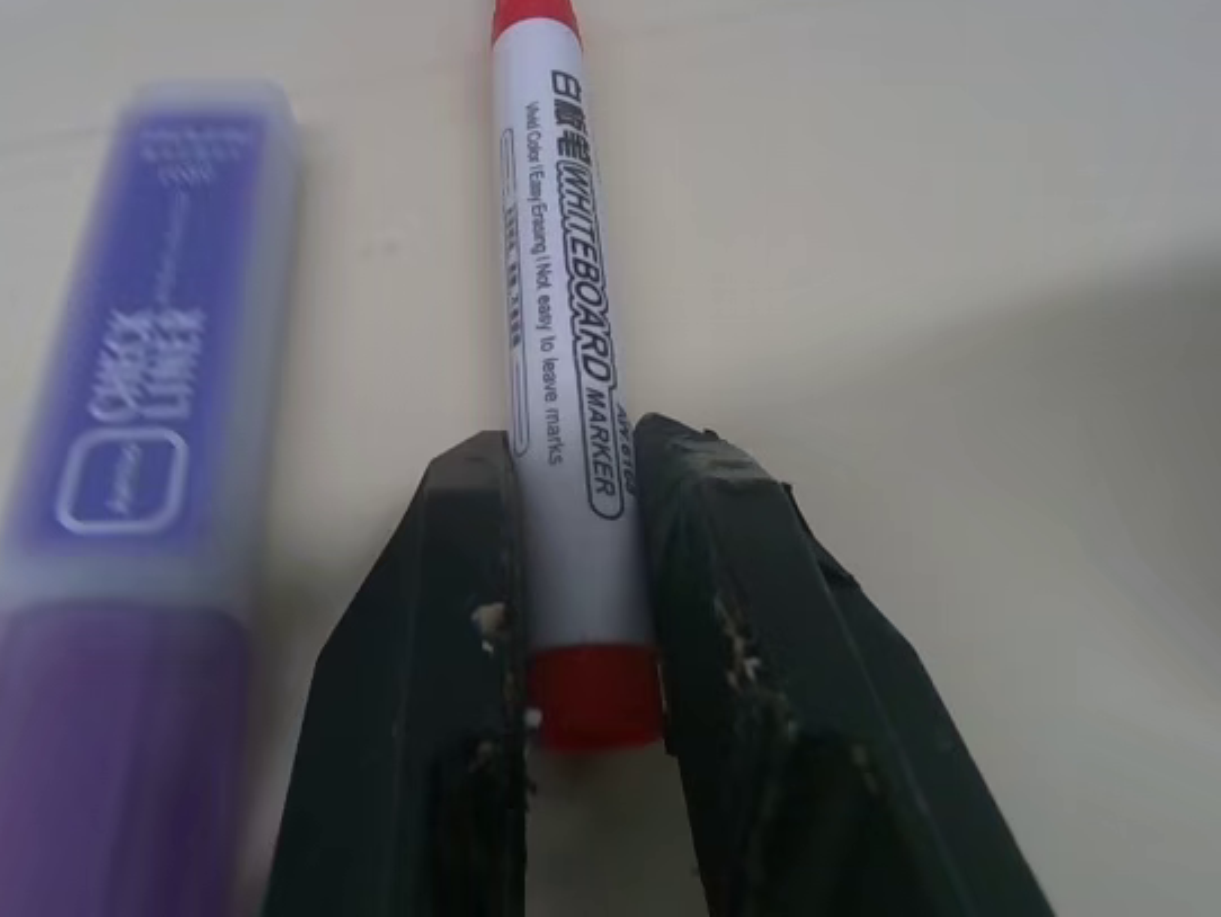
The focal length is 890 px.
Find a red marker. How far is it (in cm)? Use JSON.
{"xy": [593, 659], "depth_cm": 8.2}
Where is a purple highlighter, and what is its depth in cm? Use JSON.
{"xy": [86, 771], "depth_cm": 7.6}
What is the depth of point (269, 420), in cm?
11.4
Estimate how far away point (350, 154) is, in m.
0.144
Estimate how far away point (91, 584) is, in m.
0.085
